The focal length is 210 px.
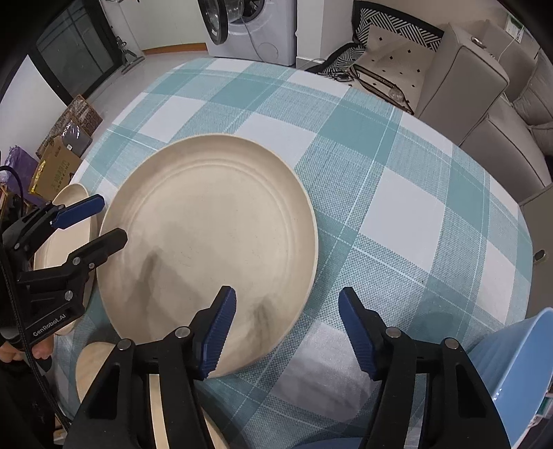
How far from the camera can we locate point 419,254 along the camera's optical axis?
157 mm

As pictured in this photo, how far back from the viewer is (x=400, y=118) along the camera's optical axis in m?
0.196

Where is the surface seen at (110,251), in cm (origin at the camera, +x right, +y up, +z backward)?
(-14.0, -1.0, -12.5)

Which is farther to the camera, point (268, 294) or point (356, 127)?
point (356, 127)

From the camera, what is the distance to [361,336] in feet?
0.254

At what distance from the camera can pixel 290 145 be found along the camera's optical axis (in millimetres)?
187

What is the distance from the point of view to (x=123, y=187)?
154 mm

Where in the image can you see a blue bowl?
[518, 366]

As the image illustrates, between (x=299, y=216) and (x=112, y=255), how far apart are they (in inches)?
6.89

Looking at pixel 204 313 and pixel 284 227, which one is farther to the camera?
pixel 284 227

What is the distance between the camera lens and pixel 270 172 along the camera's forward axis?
0.537 ft

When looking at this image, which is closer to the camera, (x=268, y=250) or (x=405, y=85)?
(x=268, y=250)

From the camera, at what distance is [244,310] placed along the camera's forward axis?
14.4 cm

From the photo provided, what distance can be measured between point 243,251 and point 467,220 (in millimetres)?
226

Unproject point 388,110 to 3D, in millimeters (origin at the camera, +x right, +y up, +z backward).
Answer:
(123, 155, -199)

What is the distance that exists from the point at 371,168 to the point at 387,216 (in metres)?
0.049

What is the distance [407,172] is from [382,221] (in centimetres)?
6.5

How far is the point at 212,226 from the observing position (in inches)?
6.41
